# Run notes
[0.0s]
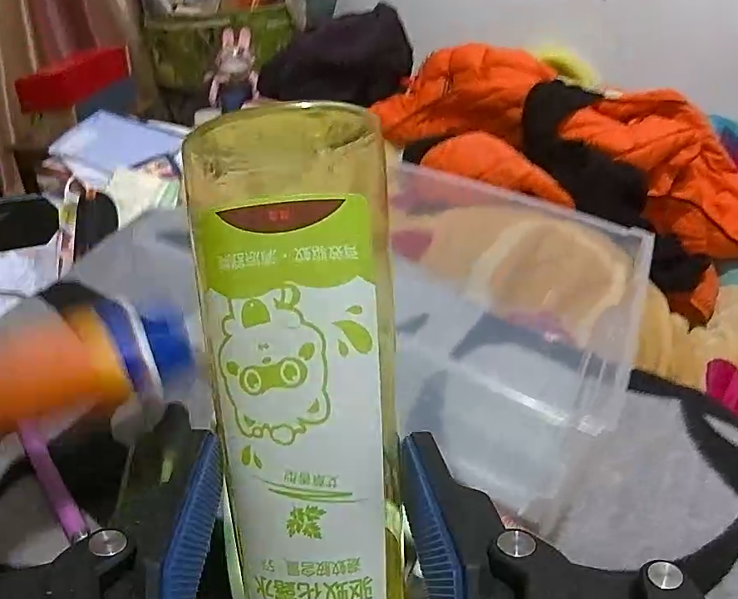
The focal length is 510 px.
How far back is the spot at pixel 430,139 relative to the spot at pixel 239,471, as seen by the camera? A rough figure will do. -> 667 mm
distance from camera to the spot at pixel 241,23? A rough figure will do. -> 1558 mm
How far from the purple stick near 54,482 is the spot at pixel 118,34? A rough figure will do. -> 1965 mm
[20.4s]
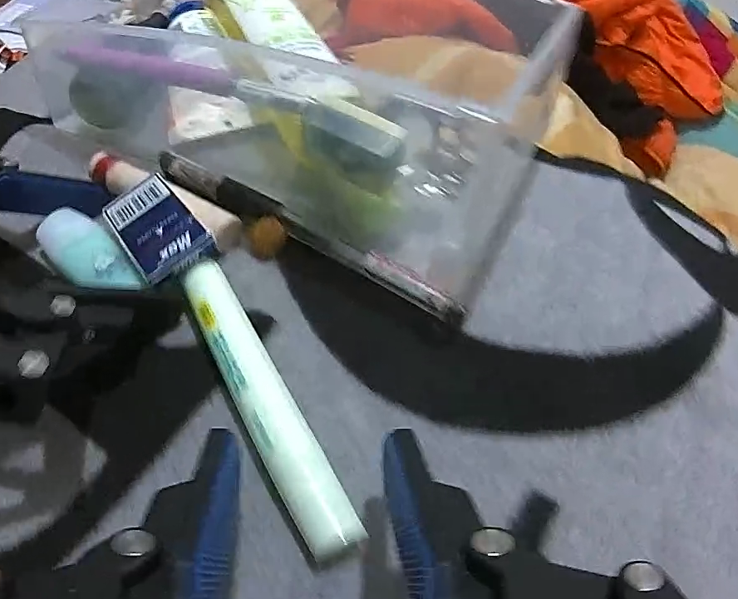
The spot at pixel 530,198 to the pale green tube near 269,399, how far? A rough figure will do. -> 152 mm
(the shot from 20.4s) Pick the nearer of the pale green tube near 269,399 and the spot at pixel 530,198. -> the pale green tube near 269,399
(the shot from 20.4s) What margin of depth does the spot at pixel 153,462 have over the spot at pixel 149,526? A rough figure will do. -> 59 mm
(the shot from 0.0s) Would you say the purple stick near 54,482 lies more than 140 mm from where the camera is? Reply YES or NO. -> YES
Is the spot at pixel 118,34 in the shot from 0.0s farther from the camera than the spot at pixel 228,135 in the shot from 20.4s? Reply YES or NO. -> YES
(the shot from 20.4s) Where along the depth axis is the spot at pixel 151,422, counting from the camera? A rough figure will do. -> 148 mm
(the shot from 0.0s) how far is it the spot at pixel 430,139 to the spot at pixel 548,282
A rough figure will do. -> 511 mm
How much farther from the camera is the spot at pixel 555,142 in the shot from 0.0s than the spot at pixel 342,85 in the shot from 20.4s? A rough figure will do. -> 480 mm
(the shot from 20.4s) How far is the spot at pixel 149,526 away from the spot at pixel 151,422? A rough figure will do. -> 73 mm
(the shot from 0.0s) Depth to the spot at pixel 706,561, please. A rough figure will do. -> 184 mm
